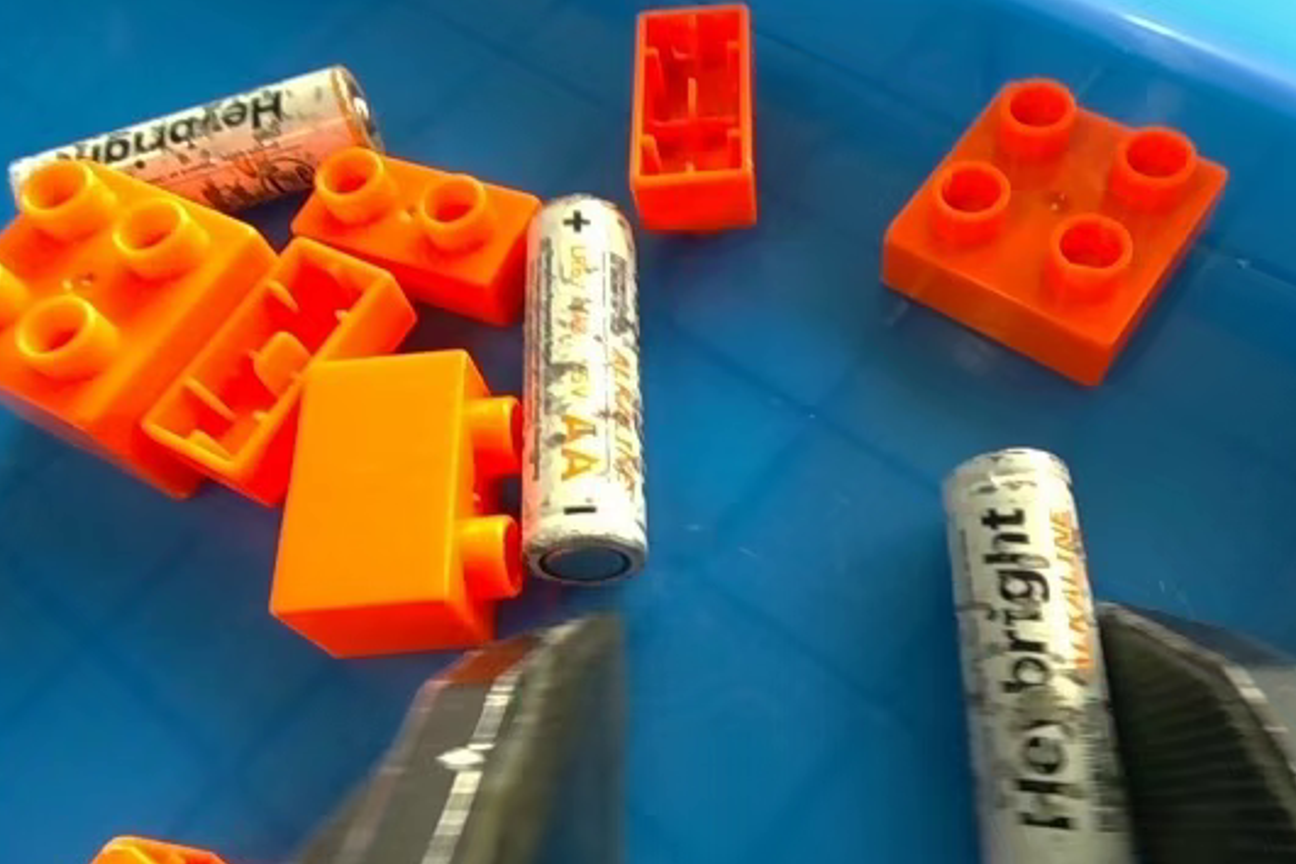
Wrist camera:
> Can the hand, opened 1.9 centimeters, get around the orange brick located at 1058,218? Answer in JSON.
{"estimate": false}
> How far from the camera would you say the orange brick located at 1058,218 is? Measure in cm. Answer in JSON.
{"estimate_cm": 11.5}
